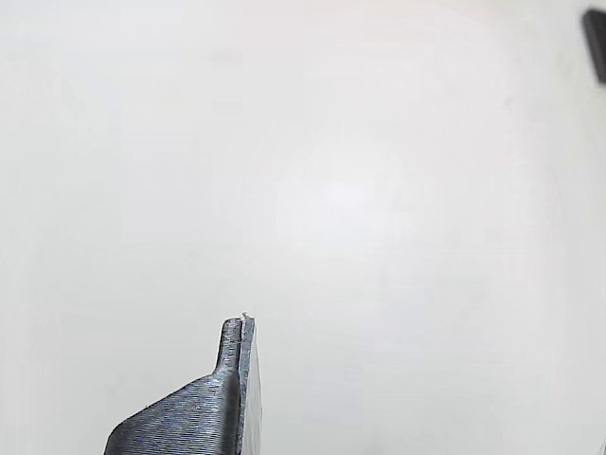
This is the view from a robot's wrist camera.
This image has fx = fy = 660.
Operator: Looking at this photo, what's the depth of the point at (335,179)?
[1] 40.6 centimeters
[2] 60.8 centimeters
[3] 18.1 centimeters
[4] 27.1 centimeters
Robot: 4
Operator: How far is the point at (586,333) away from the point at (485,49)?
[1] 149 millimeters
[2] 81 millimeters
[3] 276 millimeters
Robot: 1
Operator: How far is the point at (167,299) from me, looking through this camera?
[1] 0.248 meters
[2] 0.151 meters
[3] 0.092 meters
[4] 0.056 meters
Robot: 1
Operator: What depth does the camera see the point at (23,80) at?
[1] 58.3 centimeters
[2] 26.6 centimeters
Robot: 2
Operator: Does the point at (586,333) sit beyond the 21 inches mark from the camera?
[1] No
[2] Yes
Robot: 1
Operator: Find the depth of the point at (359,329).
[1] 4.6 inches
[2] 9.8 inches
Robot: 2
